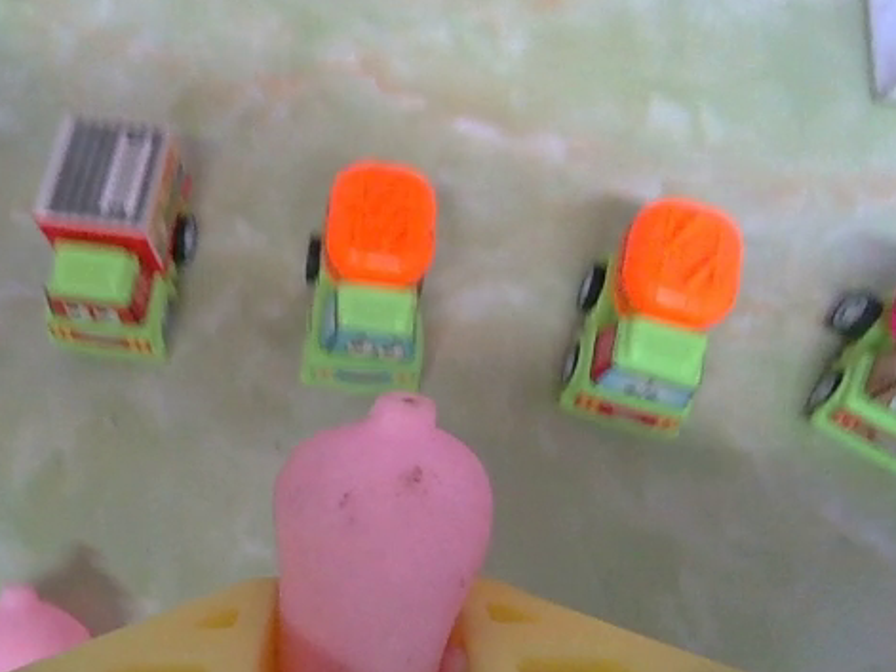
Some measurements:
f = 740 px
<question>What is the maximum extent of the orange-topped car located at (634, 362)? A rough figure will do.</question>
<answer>6cm</answer>
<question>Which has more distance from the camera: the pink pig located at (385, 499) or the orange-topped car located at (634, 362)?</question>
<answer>the orange-topped car</answer>
